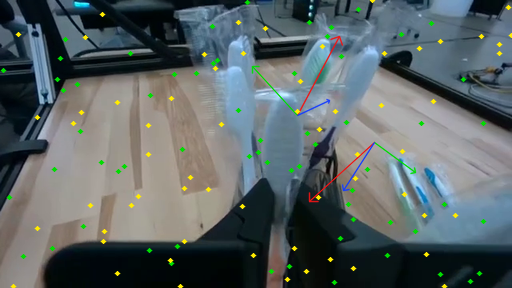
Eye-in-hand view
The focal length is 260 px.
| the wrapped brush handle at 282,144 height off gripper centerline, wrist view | Up 0.9 in. |
